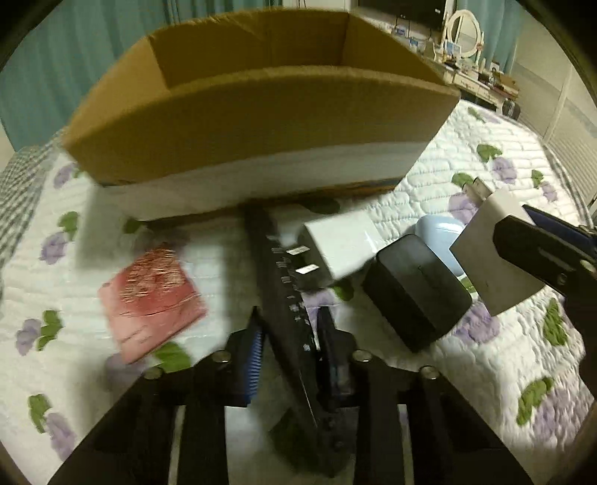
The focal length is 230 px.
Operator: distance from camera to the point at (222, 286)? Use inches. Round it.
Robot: 6
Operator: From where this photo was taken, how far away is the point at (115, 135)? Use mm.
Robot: 68
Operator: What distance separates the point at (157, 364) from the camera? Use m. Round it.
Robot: 0.11
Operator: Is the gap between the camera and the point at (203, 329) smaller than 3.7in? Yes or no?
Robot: No
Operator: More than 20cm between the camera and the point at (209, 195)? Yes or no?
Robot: No
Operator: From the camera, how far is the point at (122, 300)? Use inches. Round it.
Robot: 5
